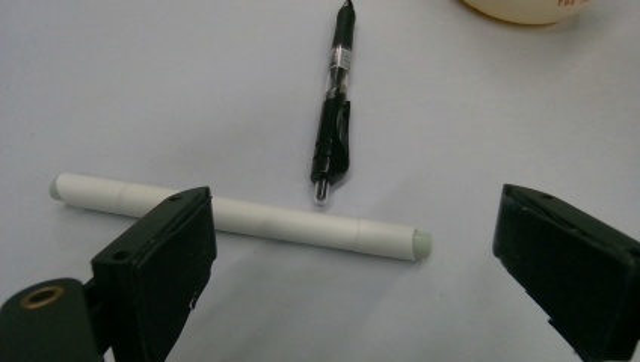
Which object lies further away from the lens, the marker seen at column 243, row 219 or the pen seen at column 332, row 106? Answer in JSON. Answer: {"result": "pen"}
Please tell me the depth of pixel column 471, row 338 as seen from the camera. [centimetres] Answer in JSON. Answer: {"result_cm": 11.7}
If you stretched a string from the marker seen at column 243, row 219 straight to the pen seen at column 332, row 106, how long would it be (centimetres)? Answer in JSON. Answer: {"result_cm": 6.9}
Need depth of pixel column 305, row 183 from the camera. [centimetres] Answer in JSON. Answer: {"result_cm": 14.6}
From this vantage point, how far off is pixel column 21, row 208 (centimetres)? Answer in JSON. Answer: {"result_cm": 13.2}
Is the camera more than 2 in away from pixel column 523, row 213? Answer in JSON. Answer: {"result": true}
